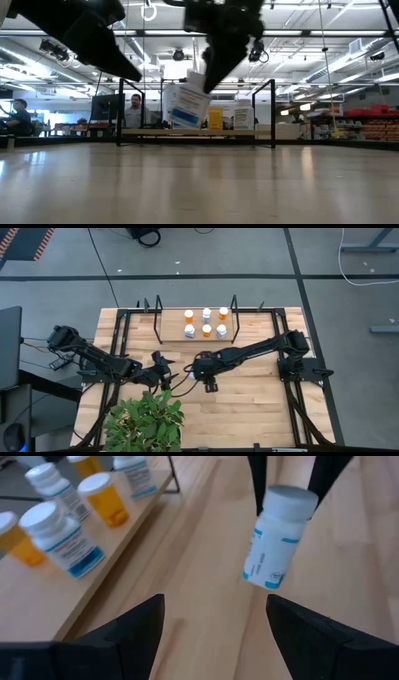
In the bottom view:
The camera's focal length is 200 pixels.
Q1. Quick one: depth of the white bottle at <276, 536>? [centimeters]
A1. The white bottle at <276, 536> sits about 16.2 centimeters away.

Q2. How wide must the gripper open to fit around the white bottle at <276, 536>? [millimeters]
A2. Looks like 37 millimeters.

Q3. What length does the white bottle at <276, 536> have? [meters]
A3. Maybe 0.091 meters.

